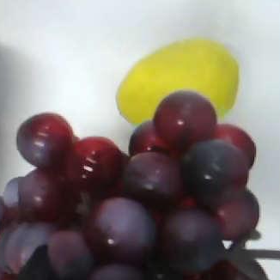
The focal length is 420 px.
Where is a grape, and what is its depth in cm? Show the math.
Location: (121, 221)
Endpoints: (94, 212), (149, 251)
Apparent span = √((149 - 94)² + (251 - 212)²) = 67 px
Real span ≈ 1.7 cm
Depth = focal length × real span / apparent span = 420 × 1.7 / 67 = 10.7 cm
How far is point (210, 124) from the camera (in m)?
0.13
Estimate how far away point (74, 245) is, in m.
0.10
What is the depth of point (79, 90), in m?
0.35
